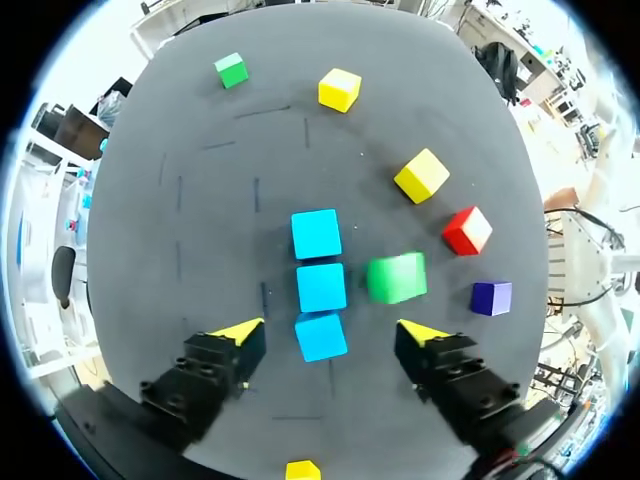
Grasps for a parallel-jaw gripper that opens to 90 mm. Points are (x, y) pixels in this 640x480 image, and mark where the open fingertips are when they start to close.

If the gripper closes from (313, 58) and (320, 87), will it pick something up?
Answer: No

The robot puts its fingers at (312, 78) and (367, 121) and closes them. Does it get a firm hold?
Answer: Yes

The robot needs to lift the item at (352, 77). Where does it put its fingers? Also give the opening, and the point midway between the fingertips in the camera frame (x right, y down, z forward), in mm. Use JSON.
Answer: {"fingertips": [[316, 88], [363, 106]], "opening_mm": 53, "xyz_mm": [10, -148, 173]}

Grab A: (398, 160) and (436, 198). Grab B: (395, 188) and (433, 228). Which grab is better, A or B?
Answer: A

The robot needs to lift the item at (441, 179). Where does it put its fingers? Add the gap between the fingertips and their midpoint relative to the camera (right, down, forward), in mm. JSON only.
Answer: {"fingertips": [[406, 143], [424, 223]], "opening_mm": 77, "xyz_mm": [76, -56, 168]}

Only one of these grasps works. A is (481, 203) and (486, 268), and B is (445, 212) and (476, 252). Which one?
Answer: B

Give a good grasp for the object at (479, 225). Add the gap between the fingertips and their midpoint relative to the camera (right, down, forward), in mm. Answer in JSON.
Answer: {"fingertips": [[440, 201], [479, 265]], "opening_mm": 74, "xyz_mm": [122, -9, 166]}

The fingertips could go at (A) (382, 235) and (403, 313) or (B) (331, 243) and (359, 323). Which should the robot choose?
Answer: A

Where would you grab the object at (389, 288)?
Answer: [[383, 243], [396, 307]]

